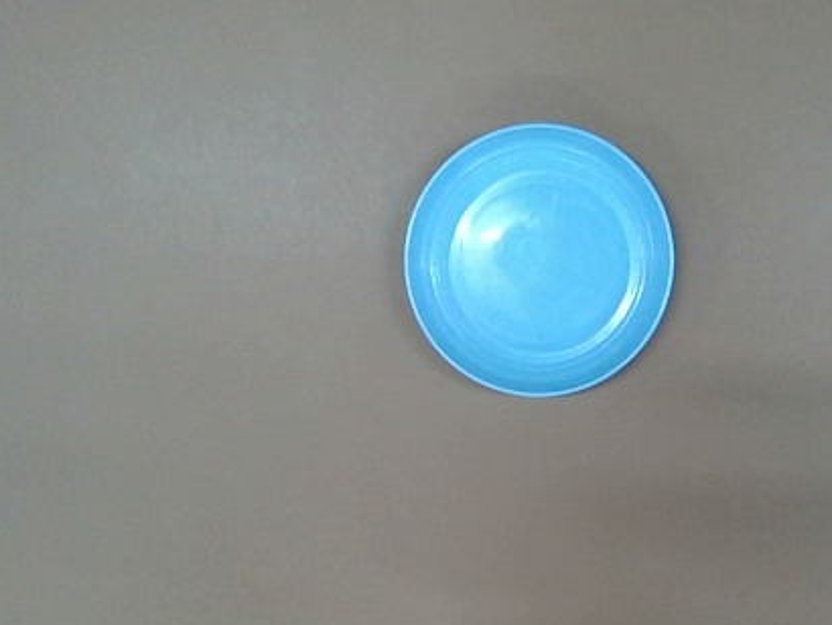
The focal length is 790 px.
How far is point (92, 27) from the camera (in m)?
0.580
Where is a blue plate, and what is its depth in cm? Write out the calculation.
Pixel: (538, 242)
Opposite edges: (539, 124), (539, 396)
Size in pixels = 396 - 124 = 272 px
Real size ≈ 19.9 cm
Depth = focal length × real size / size in pixels = 790 × 19.9 / 272 = 57.8 cm
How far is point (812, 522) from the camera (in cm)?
64.0
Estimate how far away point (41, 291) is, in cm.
61.6
